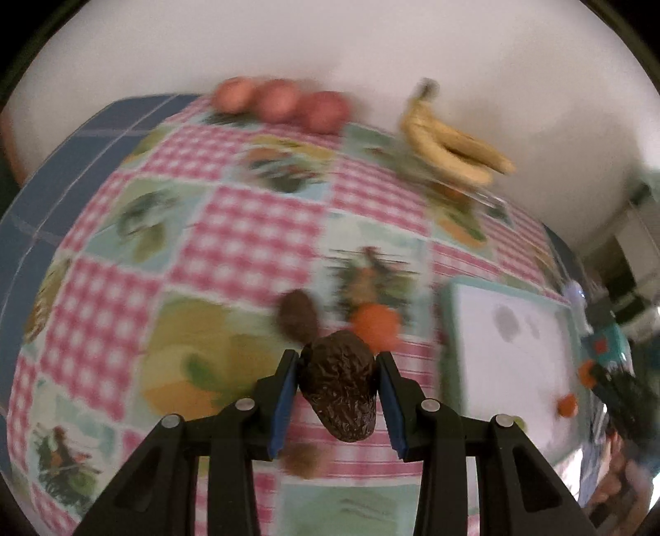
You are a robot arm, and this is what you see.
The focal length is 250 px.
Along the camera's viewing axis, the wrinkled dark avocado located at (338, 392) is 10.3 cm out.
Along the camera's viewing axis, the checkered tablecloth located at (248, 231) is 22.4 cm out.
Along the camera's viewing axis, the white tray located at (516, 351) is 24.8 cm out.
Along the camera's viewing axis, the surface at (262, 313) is 19.5 cm out.
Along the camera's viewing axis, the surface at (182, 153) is 24.7 cm out.
